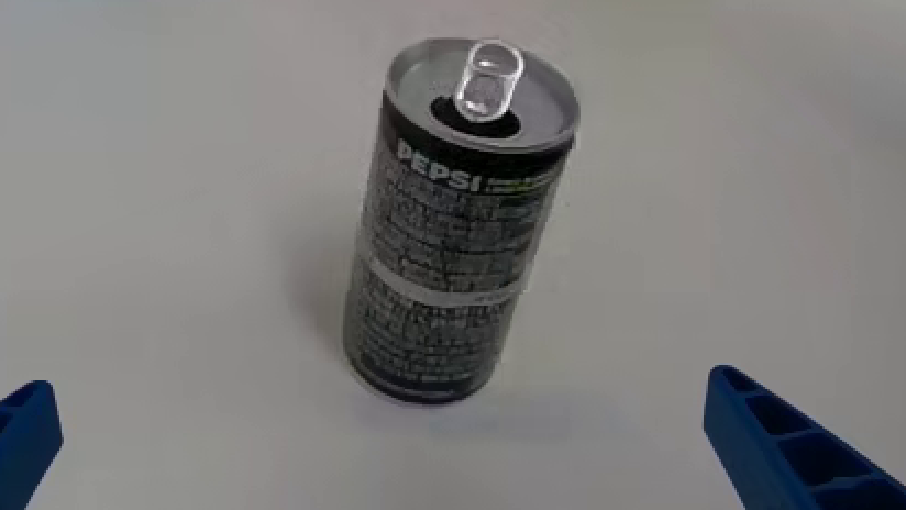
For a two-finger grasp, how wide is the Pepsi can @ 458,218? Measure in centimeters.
5.0 centimeters

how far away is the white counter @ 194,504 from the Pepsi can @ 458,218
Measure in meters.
0.104 meters

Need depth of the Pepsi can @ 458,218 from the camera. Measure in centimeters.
22.4 centimeters

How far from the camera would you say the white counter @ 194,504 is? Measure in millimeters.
230 millimeters

